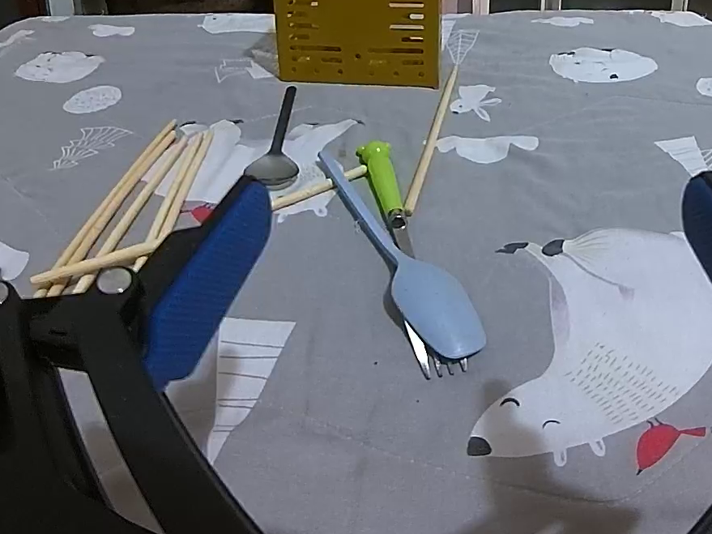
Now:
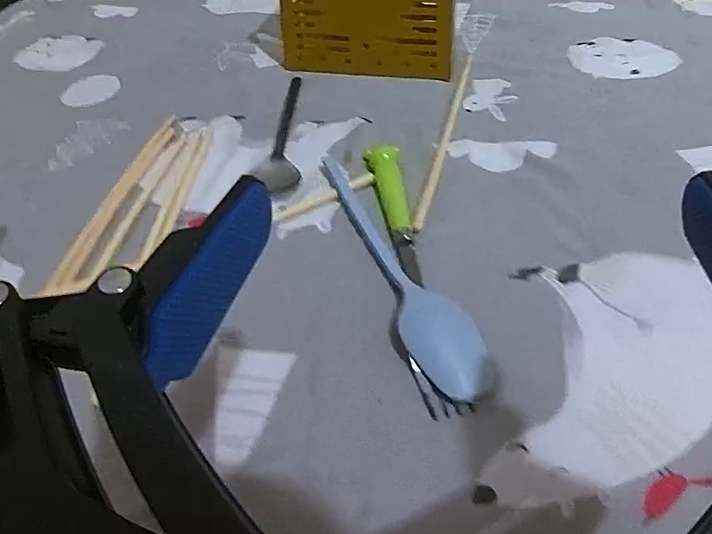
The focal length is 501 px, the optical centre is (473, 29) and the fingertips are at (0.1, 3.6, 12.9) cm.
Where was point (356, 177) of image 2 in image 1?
[350, 169]
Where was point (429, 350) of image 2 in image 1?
[423, 315]
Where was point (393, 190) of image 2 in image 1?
[385, 178]
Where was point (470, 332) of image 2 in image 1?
[461, 299]
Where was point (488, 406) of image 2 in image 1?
[479, 364]
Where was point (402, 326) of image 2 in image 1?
[396, 294]
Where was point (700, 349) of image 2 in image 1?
[683, 312]
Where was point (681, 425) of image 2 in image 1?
[669, 380]
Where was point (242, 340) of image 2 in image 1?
[241, 312]
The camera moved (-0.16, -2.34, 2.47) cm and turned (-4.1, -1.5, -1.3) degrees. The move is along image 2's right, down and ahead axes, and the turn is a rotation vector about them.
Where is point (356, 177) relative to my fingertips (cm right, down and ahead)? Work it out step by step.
Same point in image 1: (350, 169)
Lens distortion: small
Corrected for the turn = (350, 169) rotated by (4.1, 1.5, 1.3) degrees = (363, 128)
Shift in y = 128 - 177 = -49 px
Pixels from centre = 128 - 29 = 99 px
Depth = (focal length × move down - pixels from centre × move ahead) / shift = (501 × (-2.34) - 99 × 2.47) / (-49) = (-1172.34 - 244.53) / (-49) = -1416.87 / (-49) = 28.9 cm
Right of the camera ≈ -7.1 cm
Down from the camera ≈ 9.1 cm
From the fingertips = (right, down, depth) - fingertips = (-7.1, 9.1, 28.9) - (0.1, 3.6, 12.9) = (-7.2, 5.5, 16.0) cm
If I closed now, would that point be between the fingertips? no
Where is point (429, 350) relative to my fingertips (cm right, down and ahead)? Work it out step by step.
Same point in image 1: (423, 315)
Lens distortion: too large to triangulate
Depth ≈ 17.1 cm
Right of the camera ≈ -1.8 cm
Down from the camera ≈ 12.9 cm
From the fingertips = (right, down, depth) - fingertips = (-1.8, 12.9, 17.1) - (0.1, 3.6, 12.9) = (-1.9, 9.3, 4.2) cm
If I closed now, would that point be between the fingertips? no
